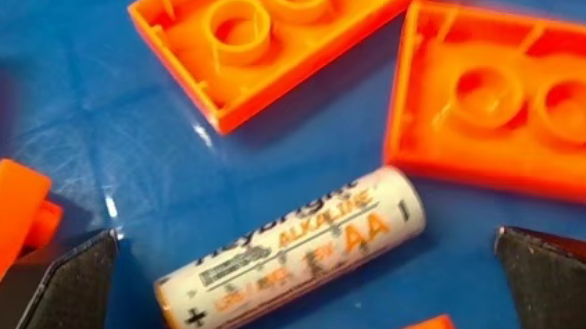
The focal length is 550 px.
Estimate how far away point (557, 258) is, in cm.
8.0
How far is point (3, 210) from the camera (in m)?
0.096
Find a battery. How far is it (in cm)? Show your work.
Location: (346, 226)
Edge pixels: (167, 319), (415, 192)
Span in the image = sqrt((415 - 167)^2 + (319 - 192)^2) = 279 px
True span: about 5.0 cm
Distance from the camera = focal length * true span / span in the image = 550 * 5.0 / 279 = 9.9 cm
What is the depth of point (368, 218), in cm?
9.8
